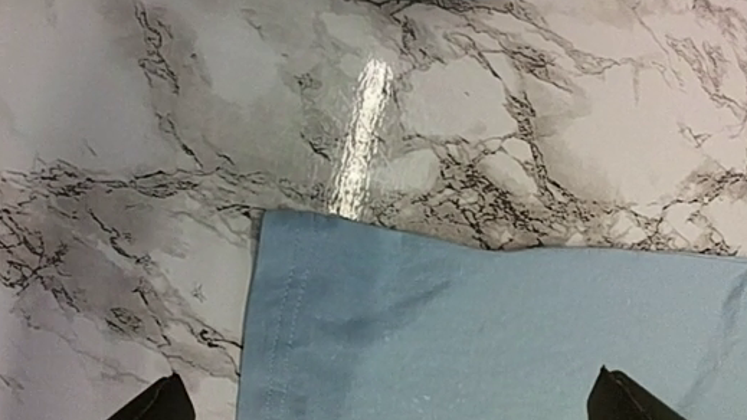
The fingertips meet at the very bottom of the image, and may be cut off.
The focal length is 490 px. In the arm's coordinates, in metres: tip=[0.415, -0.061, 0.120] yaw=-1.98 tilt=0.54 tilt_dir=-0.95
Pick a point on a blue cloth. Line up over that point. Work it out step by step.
Blue cloth: at (416, 364)
Spot straight below the gripper: (315, 294)
Error right in the image: about 0.046 m
Error up in the image: about -0.039 m
Image right, in the arm's axes = (cos(yaw), sin(yaw)) = (cos(-1.98), sin(-1.98)) = (-0.398, -0.917)
Image up, in the arm's axes = (-sin(yaw), cos(yaw)) = (0.917, -0.398)
Move = error right * image right + error up * image up = 0.046 * (-0.398, -0.917) + (-0.039) * (0.917, -0.398) = (-0.054, -0.027) m
Goal = tip + move = (0.415, -0.061) + (-0.054, -0.027) = (0.361, -0.088) m
Distance to move = sqrt((-0.054)^2 + (-0.027)^2) = 0.060 m
Lined up to begin with (within 0.02 m)? 0.060 >= 0.02, so no
